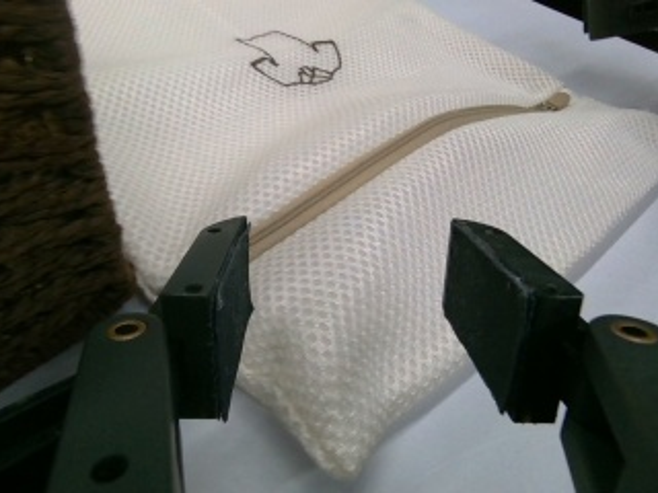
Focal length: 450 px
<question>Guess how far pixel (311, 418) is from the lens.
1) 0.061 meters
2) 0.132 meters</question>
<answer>2)</answer>
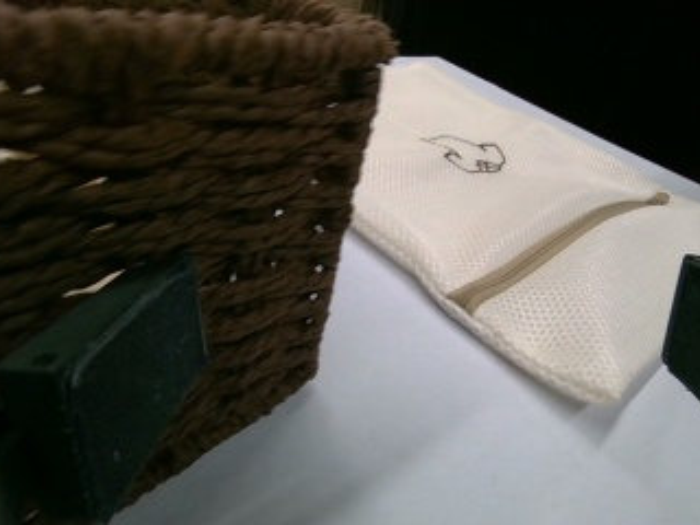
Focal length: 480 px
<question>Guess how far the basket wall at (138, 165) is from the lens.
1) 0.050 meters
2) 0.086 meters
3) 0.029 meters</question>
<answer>2)</answer>
